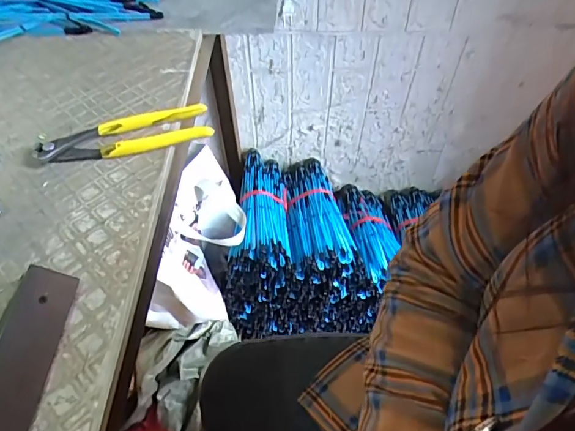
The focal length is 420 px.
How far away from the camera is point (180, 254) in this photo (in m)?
0.793

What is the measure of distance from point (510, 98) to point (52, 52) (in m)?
0.767

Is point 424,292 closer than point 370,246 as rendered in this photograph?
Yes

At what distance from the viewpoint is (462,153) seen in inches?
36.55

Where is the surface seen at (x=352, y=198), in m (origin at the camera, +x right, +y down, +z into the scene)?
(0.151, -0.041, 0.991)

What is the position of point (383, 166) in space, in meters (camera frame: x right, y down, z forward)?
(0.225, -0.114, 0.994)

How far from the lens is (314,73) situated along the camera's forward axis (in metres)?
0.810

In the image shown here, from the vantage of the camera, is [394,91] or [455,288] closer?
[455,288]

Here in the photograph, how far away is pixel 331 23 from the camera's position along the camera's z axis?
2.325 ft

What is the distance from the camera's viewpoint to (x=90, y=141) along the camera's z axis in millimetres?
419

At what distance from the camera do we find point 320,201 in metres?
0.872

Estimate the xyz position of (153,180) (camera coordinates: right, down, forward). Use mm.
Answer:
(-123, -32, 387)

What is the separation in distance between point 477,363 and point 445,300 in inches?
3.17

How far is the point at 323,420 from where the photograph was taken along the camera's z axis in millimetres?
438

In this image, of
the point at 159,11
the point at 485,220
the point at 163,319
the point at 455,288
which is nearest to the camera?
the point at 485,220

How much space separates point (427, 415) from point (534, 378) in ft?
0.316

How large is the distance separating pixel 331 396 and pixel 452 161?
66.9 centimetres

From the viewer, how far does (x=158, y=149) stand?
16.27 inches

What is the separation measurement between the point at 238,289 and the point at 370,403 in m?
0.554

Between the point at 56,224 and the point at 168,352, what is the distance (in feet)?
1.806

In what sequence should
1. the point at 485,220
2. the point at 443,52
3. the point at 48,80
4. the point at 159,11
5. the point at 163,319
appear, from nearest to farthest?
the point at 485,220 < the point at 48,80 < the point at 159,11 < the point at 443,52 < the point at 163,319

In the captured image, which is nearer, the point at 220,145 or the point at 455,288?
the point at 455,288

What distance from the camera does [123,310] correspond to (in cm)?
31.1
